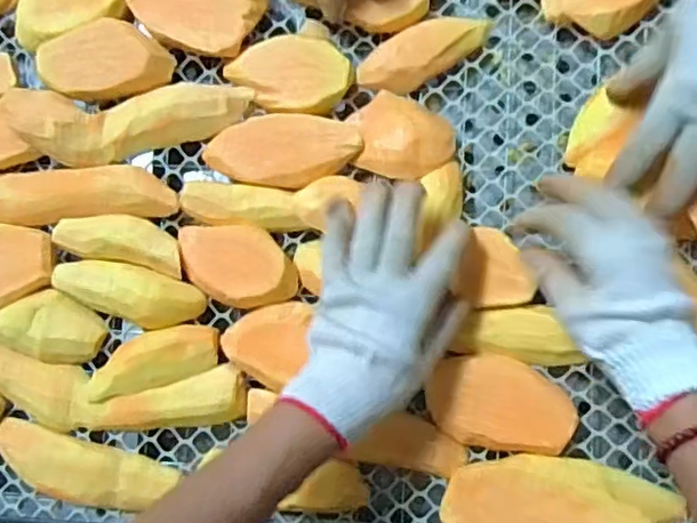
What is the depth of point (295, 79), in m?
0.518
